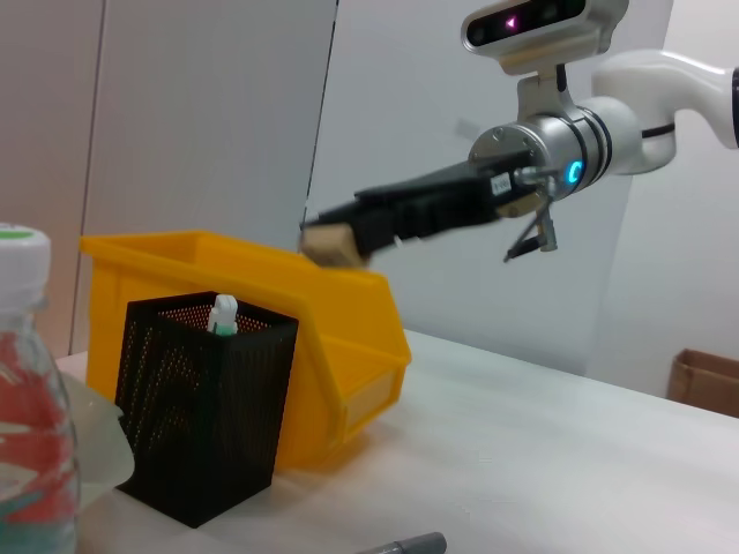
Not the length, the width: how wide is the holder?
a. 2.2 inches
b. 3.8 inches
c. 1.3 inches
Answer:
b.
What's the camera depth reading for the holder?
a. 14.8 inches
b. 9.1 inches
Answer:
a.
Measure how far the white glue cap at pixel (222, 315) and the holder at pixel (202, 404) are from each other.
a. 2.0 inches
b. 3.4 inches
c. 5.9 inches
Answer:
a.
